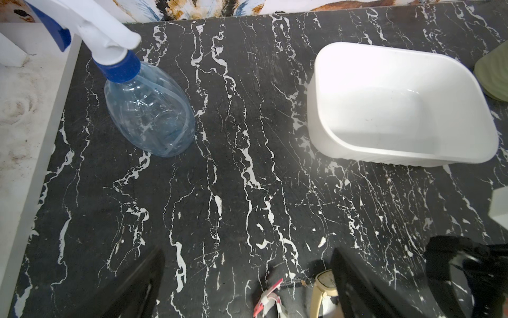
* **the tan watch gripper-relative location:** Right: 8.7 cm; down: 12.9 cm; forward: 5.4 cm
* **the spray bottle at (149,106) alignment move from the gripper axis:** Left: 9.8 cm; up: 4.8 cm
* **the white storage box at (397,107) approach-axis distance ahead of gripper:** 24.5 cm
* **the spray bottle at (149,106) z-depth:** 17.6 cm
